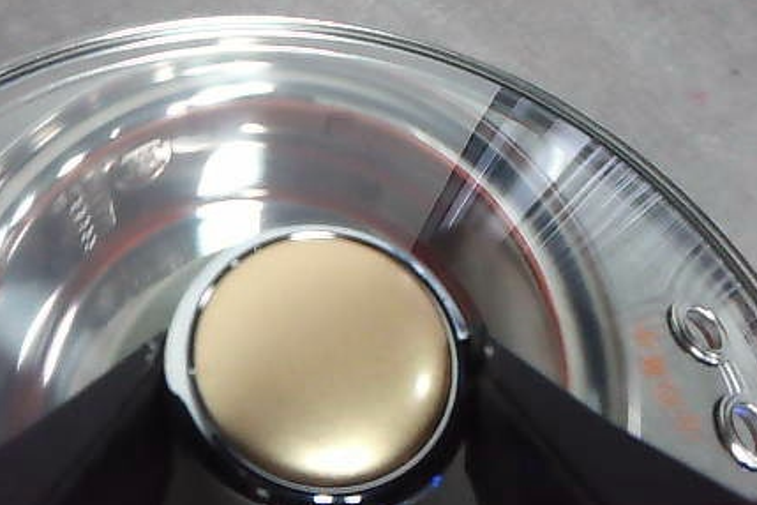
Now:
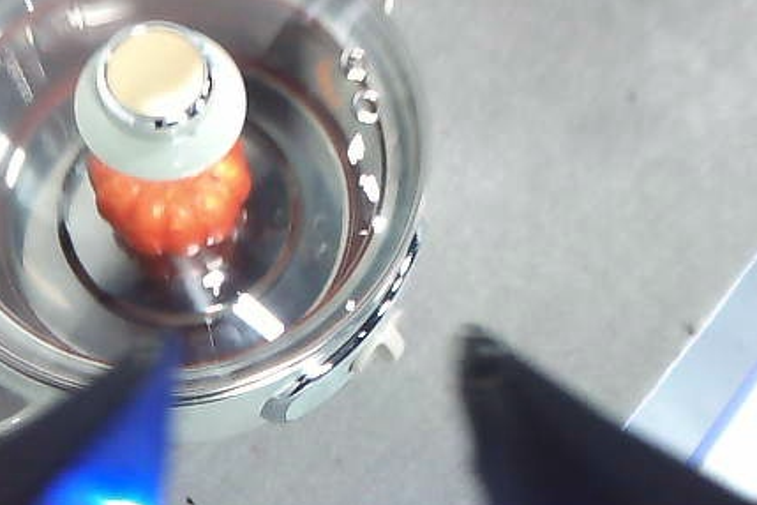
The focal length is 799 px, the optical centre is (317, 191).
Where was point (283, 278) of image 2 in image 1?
hidden
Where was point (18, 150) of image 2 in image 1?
[73, 314]
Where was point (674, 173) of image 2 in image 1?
out of view
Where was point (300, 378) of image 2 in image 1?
out of view
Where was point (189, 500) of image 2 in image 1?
out of view
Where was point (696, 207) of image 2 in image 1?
out of view
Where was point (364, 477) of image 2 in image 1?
out of view
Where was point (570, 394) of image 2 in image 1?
on the gripper
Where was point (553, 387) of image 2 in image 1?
on the gripper
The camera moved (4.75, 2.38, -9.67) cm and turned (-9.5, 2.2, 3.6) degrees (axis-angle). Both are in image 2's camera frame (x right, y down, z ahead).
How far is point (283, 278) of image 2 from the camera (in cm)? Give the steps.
Same point in image 1: hidden, so can't triangulate
Depth by eye ≈ 46.7 cm
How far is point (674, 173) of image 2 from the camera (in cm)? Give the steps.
Same point in image 1: out of view, so can't triangulate
Depth by eye ≈ 54.4 cm
